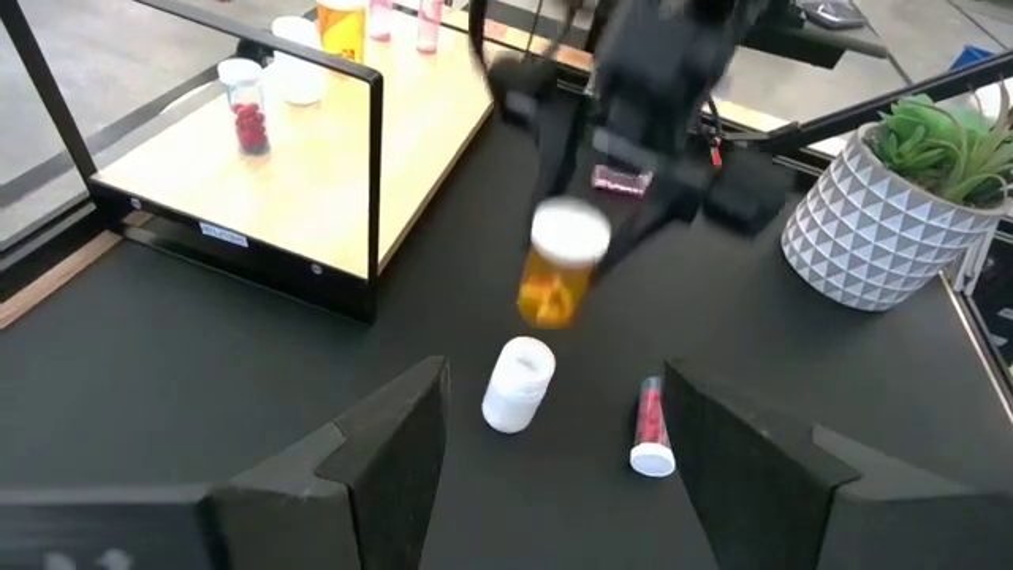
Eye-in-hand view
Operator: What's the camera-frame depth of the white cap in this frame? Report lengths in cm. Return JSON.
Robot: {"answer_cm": 29.2}
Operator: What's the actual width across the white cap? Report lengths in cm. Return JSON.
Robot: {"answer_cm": 4.5}
